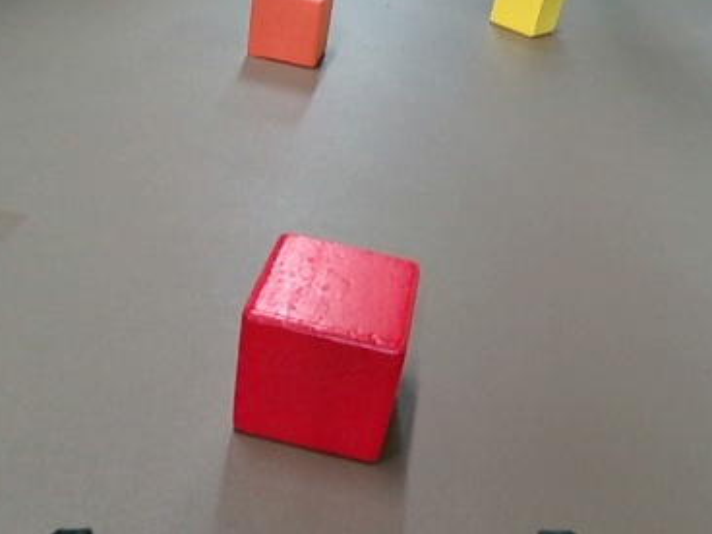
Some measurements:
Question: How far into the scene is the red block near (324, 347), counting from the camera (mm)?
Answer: 222 millimetres

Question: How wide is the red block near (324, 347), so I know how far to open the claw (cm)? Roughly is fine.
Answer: 5 centimetres

